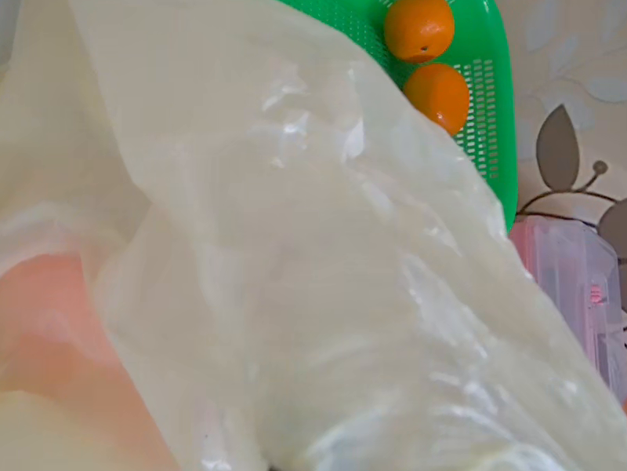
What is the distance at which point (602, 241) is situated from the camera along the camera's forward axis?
2.149 feet

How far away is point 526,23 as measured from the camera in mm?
711

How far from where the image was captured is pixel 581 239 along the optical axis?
0.62m

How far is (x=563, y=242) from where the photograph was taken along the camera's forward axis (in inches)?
24.22

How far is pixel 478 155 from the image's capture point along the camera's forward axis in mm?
566

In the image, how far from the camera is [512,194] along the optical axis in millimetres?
540

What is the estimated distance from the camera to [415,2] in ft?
1.69
